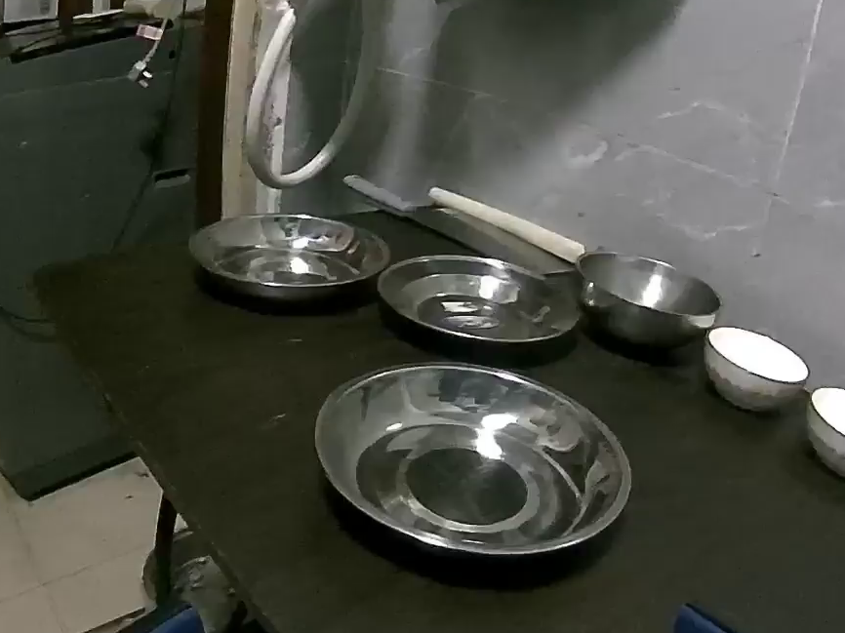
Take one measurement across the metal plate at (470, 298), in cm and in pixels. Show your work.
Actual span ≈ 16.0 cm
Edges: (382, 275), (577, 323)
Span in pixels = √((577 − 382)² + (323 − 275)²) = 201 px
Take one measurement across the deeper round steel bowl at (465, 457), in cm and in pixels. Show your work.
Actual span ≈ 16.6 cm
Edges: (315, 437), (629, 483)
Span in pixels = √((629 − 315)² + (483 − 437)²) = 317 px
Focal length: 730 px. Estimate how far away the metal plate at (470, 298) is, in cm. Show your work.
Distance = focal length × actual span ÷ span in pixels = 730 × 16.0 ÷ 201 = 58.1 cm
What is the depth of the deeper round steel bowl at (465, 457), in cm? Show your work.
Distance = focal length × actual span ÷ span in pixels = 730 × 16.6 ÷ 317 = 38.2 cm
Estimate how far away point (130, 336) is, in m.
0.482
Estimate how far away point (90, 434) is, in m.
1.371
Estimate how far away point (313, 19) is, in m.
0.822
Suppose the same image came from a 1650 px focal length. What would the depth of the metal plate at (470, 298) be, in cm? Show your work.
Distance = focal length × actual span ÷ span in pixels = 1650 × 16.0 ÷ 201 = 131.3 cm
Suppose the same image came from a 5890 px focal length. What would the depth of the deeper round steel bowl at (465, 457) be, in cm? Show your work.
Distance = focal length × actual span ÷ span in pixels = 5890 × 16.6 ÷ 317 = 308.4 cm
